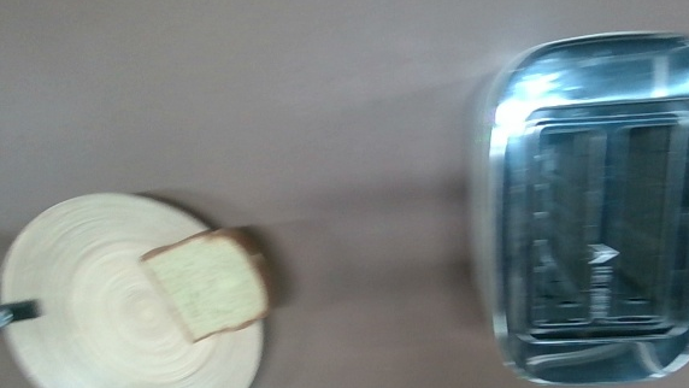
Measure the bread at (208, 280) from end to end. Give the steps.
Actual size ≈ 11.1 cm
Edge pixels: (193, 236), (227, 331)
Size in pixels = √((227 − 193)² + (331 − 236)²) = 101 px
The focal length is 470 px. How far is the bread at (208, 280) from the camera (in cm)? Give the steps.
Distance from the camera = focal length × actual size ÷ size in pixels = 470 × 11.1 ÷ 101 = 51.7 cm
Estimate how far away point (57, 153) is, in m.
0.528
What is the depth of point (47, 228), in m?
0.513
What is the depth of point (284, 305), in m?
0.556
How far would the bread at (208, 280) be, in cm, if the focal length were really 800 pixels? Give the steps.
Distance from the camera = focal length × actual size ÷ size in pixels = 800 × 11.1 ÷ 101 = 87.9 cm
